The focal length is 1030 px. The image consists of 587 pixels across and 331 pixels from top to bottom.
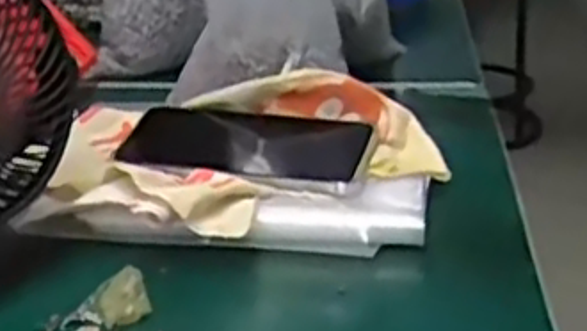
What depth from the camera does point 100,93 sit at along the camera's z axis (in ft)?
2.92

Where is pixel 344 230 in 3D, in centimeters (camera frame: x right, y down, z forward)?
(3.0, 3.9, 61.1)

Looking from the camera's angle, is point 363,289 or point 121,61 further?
point 121,61

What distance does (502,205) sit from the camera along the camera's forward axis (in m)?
0.69

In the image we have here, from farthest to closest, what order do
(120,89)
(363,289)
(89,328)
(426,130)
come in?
(120,89) > (426,130) > (363,289) > (89,328)

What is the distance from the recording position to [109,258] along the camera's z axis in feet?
1.98

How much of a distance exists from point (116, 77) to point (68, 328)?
0.39m

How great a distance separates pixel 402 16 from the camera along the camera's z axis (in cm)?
102.7

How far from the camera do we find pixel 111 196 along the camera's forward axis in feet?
1.93

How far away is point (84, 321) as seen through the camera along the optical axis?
1.776 feet

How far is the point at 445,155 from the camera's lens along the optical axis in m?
0.70

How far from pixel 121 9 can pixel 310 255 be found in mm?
375

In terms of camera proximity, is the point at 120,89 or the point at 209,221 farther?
the point at 120,89

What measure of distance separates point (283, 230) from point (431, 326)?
0.11 meters

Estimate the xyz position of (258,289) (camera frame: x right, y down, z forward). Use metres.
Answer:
(-0.020, 0.072, 0.591)

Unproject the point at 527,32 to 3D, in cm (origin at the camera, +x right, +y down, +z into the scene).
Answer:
(55.5, -31.3, 253.5)

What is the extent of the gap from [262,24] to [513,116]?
7.148 ft

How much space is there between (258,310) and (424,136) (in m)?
0.19

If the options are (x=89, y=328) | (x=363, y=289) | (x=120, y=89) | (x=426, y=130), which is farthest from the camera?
(x=120, y=89)

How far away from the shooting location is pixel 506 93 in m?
2.76

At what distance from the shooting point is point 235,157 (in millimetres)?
770

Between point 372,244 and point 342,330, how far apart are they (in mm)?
68
